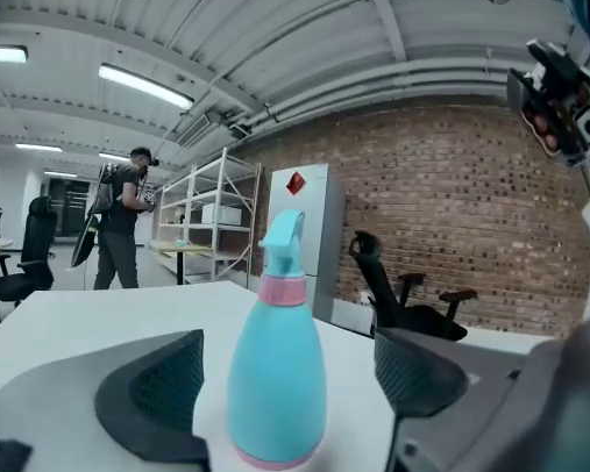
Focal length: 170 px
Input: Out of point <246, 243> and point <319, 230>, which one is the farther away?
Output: point <246, 243>
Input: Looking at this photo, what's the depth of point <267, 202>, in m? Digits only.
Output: 2.38
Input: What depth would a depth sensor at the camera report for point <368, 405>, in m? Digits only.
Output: 0.15
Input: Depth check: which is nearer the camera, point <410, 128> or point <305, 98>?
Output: point <410, 128>
